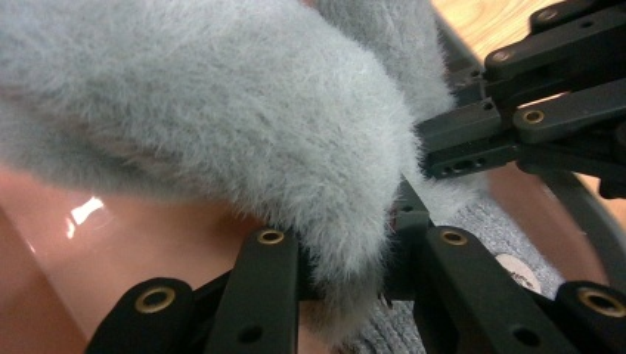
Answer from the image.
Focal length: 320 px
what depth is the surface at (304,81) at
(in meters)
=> It's 0.080 meters away.
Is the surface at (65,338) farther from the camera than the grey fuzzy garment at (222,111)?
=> yes
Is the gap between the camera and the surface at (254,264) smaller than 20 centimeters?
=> yes
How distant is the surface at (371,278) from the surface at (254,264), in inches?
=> About 1.2 inches, straight-line.
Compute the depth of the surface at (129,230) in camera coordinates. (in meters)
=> Close to 0.156 meters.
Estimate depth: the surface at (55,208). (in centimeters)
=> Maybe 15.2 centimeters.
